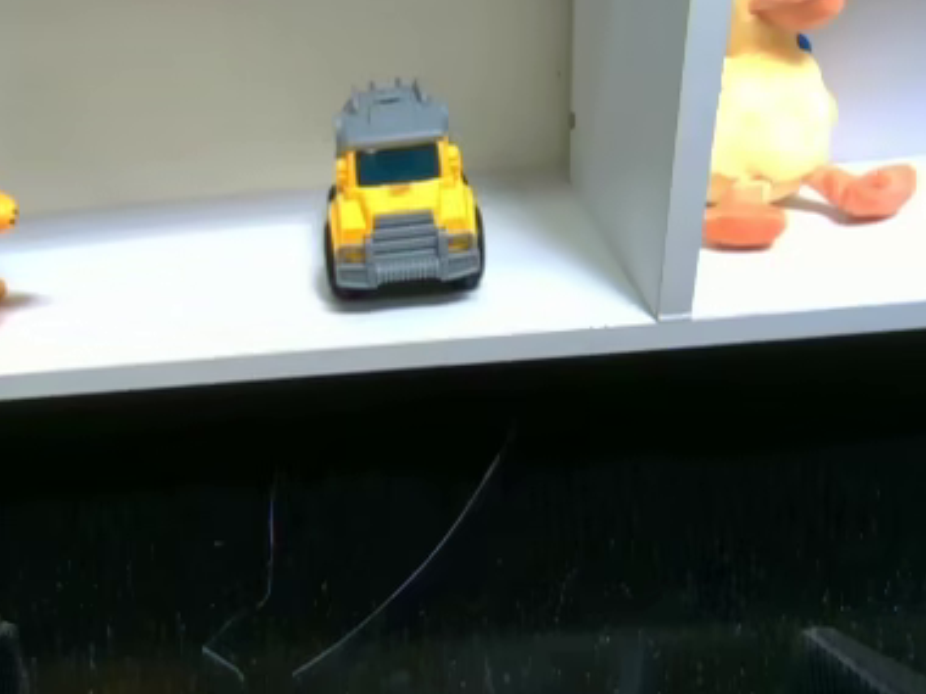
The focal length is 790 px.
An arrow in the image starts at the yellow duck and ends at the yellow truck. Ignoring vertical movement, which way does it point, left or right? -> left
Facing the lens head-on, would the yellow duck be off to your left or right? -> left
